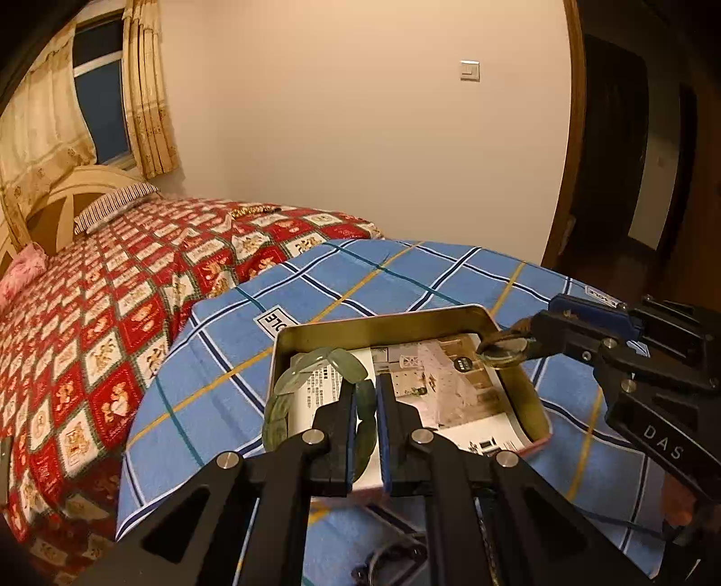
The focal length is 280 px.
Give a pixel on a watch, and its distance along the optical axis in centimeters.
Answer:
(503, 351), 16.5 centimeters

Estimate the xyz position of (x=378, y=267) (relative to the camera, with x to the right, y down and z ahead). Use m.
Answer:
(0.022, -0.060, 0.380)

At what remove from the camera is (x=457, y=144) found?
1020mm

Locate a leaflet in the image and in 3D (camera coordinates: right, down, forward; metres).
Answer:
(451,383), at (0.082, 0.068, 0.243)

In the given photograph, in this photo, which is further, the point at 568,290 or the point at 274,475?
the point at 568,290

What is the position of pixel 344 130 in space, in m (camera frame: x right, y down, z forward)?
(-0.101, -0.959, 1.256)

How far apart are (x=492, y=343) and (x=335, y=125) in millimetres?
1513

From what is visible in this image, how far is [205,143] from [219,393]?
242.0cm

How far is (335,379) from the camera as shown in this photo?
0.831ft

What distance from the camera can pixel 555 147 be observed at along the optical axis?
2.568 ft

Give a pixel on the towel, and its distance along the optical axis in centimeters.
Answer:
(406, 279), 35.6 centimeters

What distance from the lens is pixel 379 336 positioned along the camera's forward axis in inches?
10.61

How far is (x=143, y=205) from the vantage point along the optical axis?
119.1 centimetres

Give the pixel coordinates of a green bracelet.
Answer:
(289, 387)

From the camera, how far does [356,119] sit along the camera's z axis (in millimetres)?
1180

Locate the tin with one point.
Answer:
(536, 401)

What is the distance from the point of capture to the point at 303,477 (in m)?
0.07

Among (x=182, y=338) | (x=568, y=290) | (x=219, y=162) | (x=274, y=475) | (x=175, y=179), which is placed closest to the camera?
(x=274, y=475)

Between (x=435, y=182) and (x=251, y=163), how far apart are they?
1.40 m

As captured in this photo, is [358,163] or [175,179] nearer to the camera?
[358,163]

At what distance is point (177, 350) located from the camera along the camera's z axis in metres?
0.27

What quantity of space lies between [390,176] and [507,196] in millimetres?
590
